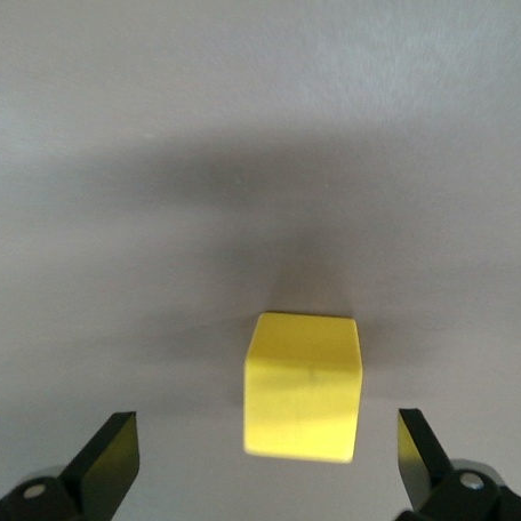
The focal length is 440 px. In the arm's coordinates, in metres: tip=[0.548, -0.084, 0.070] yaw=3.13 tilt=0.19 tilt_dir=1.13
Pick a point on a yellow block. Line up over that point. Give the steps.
Yellow block: at (303, 373)
Where the gripper would land: (278, 373)
Gap right in the picture ~ 0.011 m
Gap up in the picture ~ 0.001 m
Picture right, in the arm's axes = (cos(yaw), sin(yaw)) = (cos(3.13), sin(3.13)) = (-1.000, 0.012)
Picture up, in the arm's axes = (-sin(yaw), cos(yaw)) = (-0.012, -1.000)
Move = gap right * picture right + gap up * picture up = 0.011 * (-1.000, 0.012) + 0.001 * (-0.012, -1.000) = (-0.011, -0.001) m
New position = tip + move = (0.548, -0.084) + (-0.011, -0.001) = (0.537, -0.085) m
Distance to move = sqrt((-0.011)**2 + (-0.001)**2) = 0.011 m
Lined up already (within 0.02 m)? 0.011 < 0.02, so yes
